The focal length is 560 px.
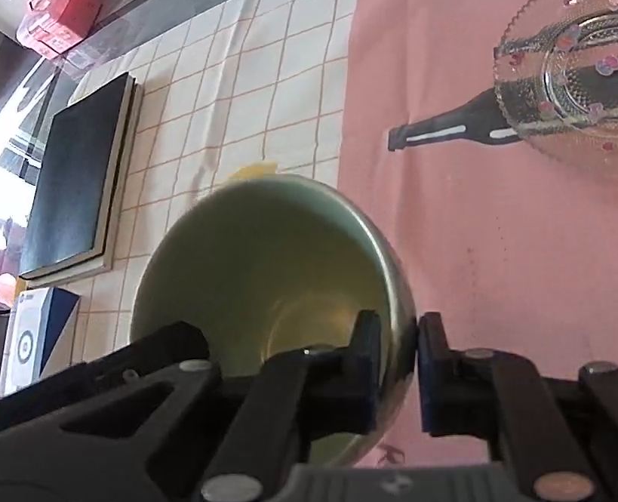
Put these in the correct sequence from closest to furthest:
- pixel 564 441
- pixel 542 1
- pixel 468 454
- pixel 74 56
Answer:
1. pixel 564 441
2. pixel 468 454
3. pixel 542 1
4. pixel 74 56

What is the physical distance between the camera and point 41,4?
1.695 meters

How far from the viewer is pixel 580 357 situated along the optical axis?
0.815 ft

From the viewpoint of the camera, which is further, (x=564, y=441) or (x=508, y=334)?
(x=508, y=334)

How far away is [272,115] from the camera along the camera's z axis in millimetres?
428

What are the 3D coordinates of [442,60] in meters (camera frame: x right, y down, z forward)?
(0.087, -0.127, 0.354)

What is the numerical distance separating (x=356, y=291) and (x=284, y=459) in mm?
106

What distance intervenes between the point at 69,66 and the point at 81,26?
14.4 centimetres

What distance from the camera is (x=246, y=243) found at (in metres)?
0.175

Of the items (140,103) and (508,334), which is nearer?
(508,334)

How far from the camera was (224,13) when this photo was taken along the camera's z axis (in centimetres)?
53.4

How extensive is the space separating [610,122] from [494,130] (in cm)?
7.0

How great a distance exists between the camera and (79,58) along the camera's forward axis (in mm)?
1743

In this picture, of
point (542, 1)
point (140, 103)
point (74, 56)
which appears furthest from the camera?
point (74, 56)

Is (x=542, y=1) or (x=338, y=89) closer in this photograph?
(x=542, y=1)

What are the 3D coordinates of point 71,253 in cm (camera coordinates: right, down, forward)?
(-22.1, 0.6, 49.3)

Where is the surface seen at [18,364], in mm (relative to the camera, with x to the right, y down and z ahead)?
(-279, 112, 482)

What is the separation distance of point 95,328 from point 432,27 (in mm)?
372

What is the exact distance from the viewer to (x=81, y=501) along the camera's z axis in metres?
0.057

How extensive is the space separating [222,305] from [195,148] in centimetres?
31.9

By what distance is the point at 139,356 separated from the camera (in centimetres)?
15.2

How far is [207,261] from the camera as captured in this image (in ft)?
0.581

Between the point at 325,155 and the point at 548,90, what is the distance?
0.510 feet
